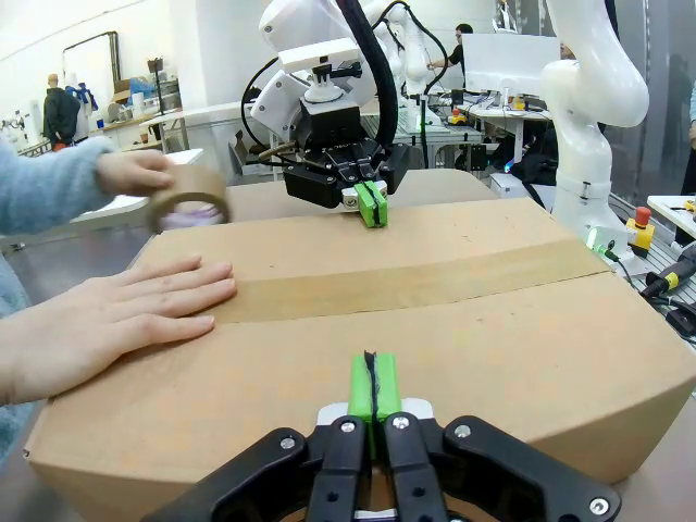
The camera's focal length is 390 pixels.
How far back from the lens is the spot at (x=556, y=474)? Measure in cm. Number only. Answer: 7.5
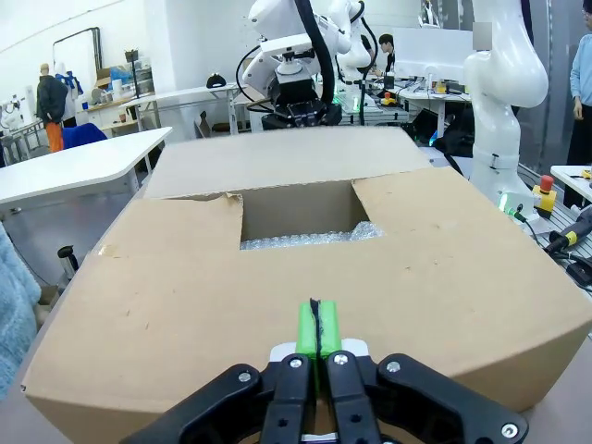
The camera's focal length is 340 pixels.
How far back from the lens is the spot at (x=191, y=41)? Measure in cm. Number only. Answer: 349.3
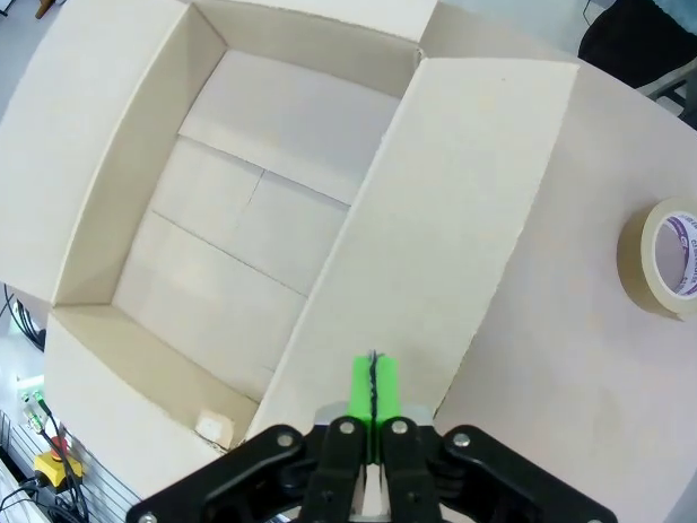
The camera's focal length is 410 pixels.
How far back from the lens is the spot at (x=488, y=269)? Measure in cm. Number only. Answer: 20.0
